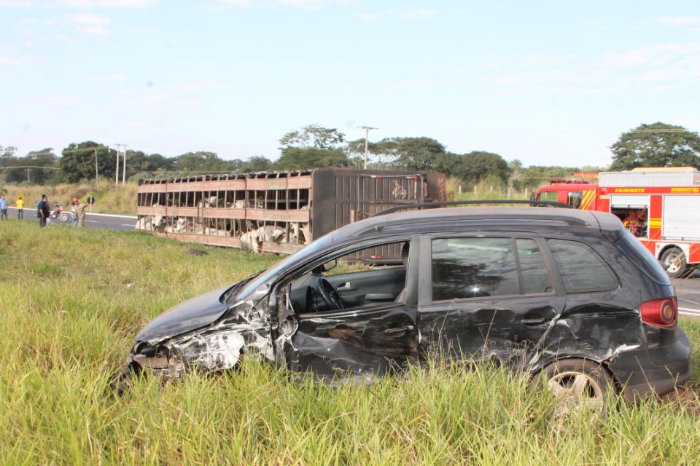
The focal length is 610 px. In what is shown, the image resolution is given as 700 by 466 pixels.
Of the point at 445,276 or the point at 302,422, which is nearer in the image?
the point at 302,422

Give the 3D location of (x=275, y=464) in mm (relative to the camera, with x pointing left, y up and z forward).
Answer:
(356, -1113, 2949)

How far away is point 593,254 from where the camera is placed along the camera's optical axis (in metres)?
4.31

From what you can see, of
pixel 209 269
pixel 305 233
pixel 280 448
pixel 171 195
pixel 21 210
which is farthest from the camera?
pixel 21 210

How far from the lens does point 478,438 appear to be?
302 centimetres

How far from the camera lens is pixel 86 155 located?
248 feet

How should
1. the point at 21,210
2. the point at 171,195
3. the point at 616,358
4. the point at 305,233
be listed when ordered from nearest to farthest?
the point at 616,358 < the point at 305,233 < the point at 171,195 < the point at 21,210

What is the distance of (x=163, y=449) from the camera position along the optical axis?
3.11 m

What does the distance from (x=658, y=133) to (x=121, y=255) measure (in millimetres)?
48466

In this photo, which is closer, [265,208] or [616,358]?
[616,358]

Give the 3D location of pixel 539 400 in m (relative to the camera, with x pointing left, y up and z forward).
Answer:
(-1.07, -0.94, 3.44)

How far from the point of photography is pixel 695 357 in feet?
18.7

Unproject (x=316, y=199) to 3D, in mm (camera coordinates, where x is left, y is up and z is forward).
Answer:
(861, 861, 15578)

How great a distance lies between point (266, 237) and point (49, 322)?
12.2m

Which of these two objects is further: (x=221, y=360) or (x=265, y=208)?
(x=265, y=208)

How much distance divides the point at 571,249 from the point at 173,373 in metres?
2.95

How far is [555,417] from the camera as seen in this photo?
135 inches

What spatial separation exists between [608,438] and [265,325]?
92.1 inches

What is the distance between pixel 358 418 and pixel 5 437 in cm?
183

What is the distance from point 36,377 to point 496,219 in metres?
3.32

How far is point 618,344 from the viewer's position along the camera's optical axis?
13.5ft

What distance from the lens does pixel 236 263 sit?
546 inches

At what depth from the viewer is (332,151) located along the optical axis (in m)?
66.1
